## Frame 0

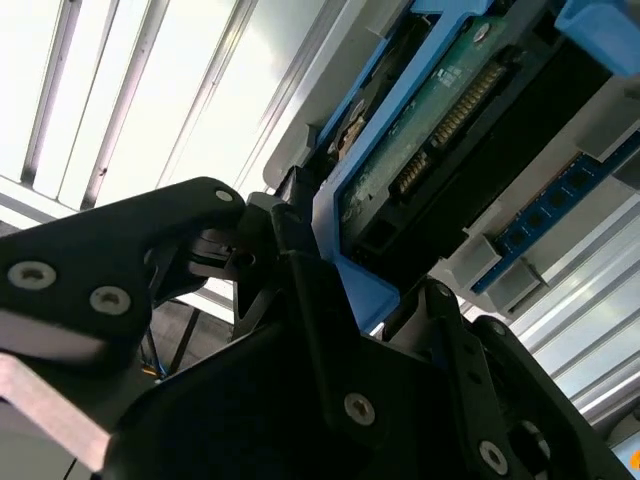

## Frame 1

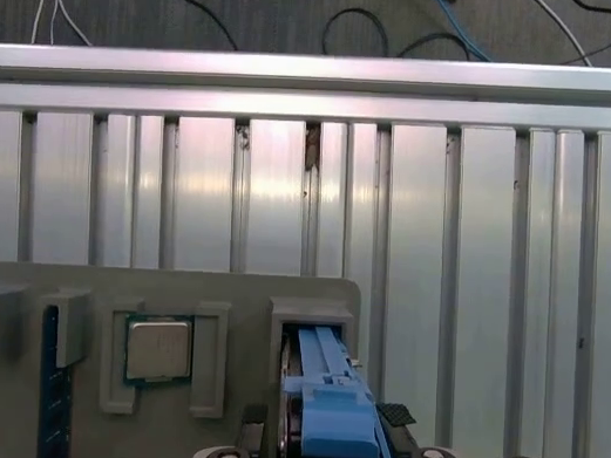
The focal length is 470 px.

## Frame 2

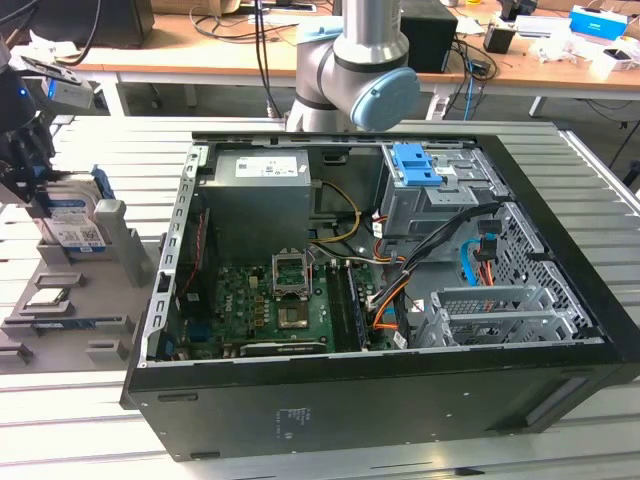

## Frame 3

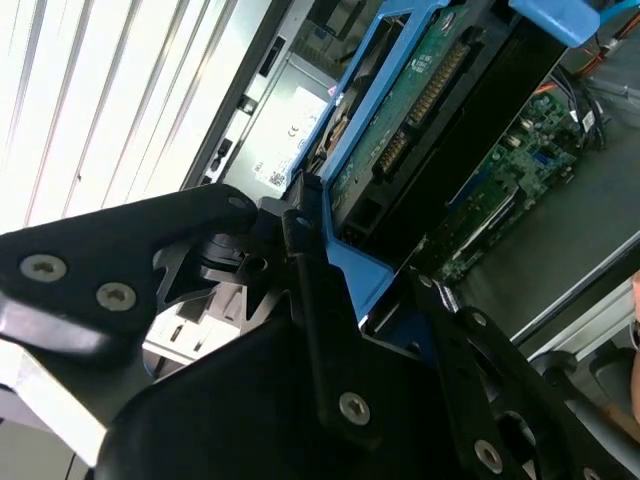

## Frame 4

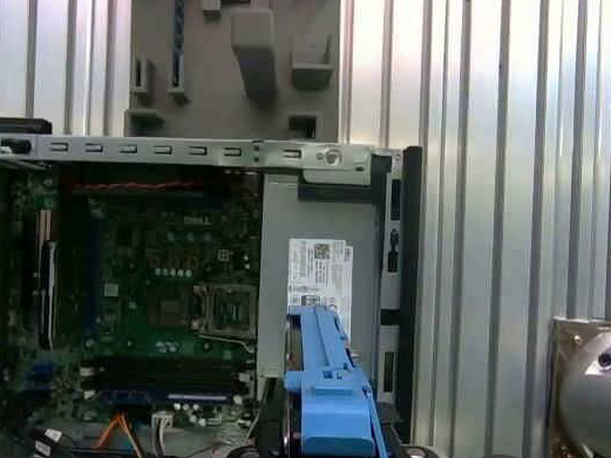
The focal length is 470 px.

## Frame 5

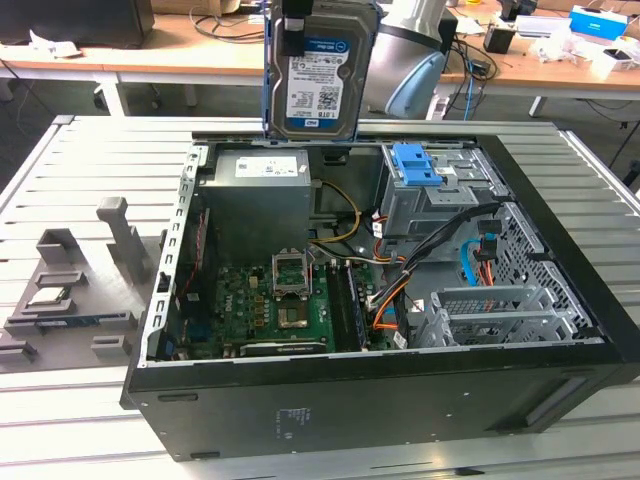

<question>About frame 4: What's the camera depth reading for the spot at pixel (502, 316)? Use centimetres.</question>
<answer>47.4 centimeters</answer>
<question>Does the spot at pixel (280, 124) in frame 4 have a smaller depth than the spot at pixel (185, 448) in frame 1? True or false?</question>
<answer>False</answer>
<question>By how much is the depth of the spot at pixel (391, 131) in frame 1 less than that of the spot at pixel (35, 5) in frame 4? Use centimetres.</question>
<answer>19.9 centimeters</answer>
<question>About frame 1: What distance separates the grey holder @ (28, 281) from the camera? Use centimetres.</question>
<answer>24.7 centimeters</answer>
